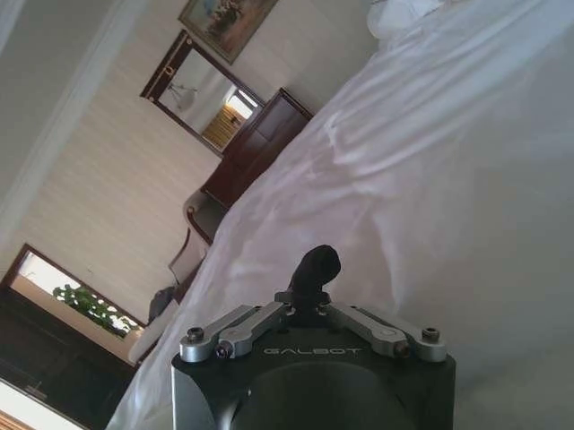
From the camera, how far is the surface at (172, 81)?
A: 3.32 m
B: 5.11 m
Answer: A
From the camera, how far is the surface at (85, 101)?
A: 3.45 m
B: 2.11 m
Answer: A
From the camera, how far is the surface at (430, 30)?
A: 0.67 m
B: 0.32 m
Answer: A
From the camera, how far is the surface at (126, 374)?
A: 2.26 m
B: 4.64 m
C: 19.63 m
D: 9.54 m
Answer: B
From the camera, how far is the surface at (274, 39)?
A: 11.11 m
B: 5.94 m
C: 1.70 m
D: 3.18 m
Answer: D
